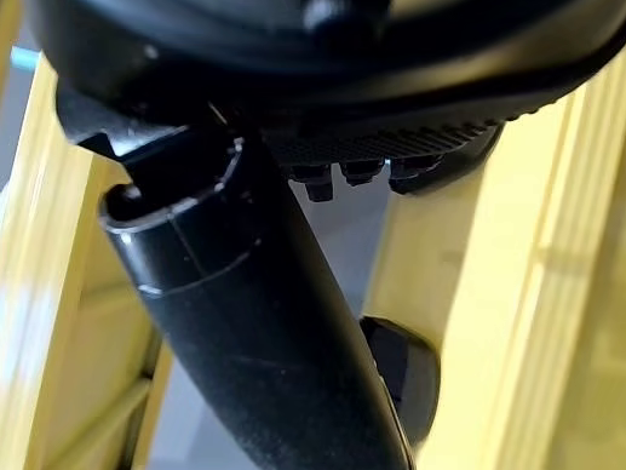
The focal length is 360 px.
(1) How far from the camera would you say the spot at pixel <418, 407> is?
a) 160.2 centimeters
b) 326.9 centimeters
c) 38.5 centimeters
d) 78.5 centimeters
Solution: c
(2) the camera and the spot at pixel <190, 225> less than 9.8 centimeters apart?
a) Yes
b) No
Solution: a
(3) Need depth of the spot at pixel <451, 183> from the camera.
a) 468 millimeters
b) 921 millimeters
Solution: a
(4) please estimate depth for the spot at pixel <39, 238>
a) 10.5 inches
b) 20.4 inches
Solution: a
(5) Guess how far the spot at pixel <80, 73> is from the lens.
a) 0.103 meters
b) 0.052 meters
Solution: b
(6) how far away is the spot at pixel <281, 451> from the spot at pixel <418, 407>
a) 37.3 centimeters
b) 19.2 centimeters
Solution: a
